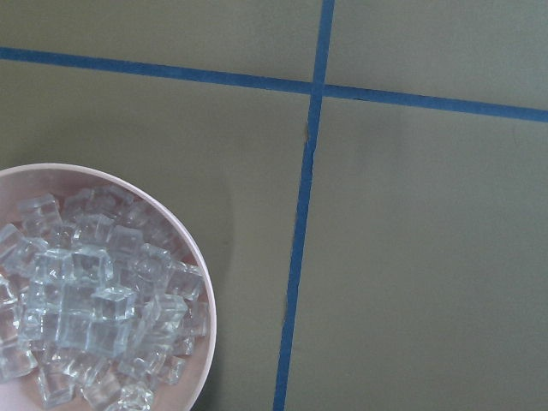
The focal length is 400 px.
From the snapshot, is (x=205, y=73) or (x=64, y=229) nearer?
(x=64, y=229)

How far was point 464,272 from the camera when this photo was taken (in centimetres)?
34.7

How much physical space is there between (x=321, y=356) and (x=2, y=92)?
0.358 m

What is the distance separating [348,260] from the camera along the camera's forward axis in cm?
34.6

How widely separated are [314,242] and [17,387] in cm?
26.0

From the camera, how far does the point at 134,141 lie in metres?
0.338

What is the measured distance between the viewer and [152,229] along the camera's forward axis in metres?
0.285

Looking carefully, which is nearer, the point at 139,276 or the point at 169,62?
the point at 139,276

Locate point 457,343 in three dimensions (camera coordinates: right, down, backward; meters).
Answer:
(0.162, 0.124, -0.350)

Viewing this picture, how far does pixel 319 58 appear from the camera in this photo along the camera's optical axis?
33.4 centimetres

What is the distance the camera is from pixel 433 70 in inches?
13.20

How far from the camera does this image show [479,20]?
33.3 cm

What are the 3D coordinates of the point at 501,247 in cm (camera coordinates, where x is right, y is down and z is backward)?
(19.7, 3.7, -34.5)

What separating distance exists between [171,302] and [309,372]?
0.152 metres

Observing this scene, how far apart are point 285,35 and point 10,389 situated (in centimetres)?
35.5

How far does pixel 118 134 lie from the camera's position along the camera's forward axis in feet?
1.109

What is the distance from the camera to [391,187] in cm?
34.1

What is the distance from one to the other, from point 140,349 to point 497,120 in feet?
1.122

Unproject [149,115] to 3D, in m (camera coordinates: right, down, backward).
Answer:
(-0.107, -0.076, -0.337)

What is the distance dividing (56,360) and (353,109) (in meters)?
0.308

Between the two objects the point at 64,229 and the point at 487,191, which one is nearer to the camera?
the point at 64,229
